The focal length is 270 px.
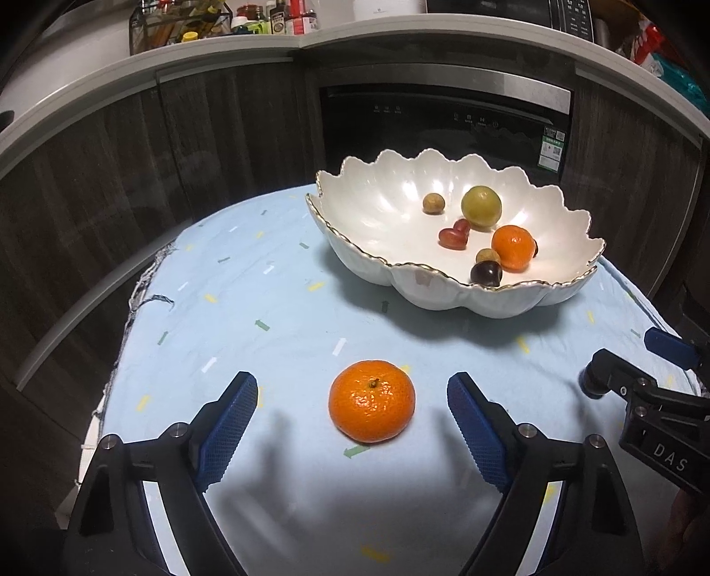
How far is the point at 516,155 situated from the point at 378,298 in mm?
451

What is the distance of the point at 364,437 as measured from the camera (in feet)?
0.405

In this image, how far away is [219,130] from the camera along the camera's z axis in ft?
1.474

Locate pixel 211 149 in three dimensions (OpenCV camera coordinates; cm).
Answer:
(-29.8, -32.2, 45.7)

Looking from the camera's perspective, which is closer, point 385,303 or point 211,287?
point 385,303

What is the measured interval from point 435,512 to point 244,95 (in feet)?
2.364

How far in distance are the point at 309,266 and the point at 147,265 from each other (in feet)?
1.403

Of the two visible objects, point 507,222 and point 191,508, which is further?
point 507,222

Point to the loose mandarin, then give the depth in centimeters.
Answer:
[371, 401], 12.3 centimeters

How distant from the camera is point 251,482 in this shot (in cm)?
11.8

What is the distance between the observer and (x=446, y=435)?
13.5cm

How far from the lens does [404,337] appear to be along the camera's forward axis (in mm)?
188

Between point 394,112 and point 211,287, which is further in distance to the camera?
point 394,112

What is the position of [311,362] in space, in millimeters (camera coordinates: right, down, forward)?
(-26, 41, 177)

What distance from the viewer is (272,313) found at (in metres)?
0.212

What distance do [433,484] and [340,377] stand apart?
7.9 cm

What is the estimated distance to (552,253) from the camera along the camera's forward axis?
22.2 cm

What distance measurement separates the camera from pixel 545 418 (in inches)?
5.07
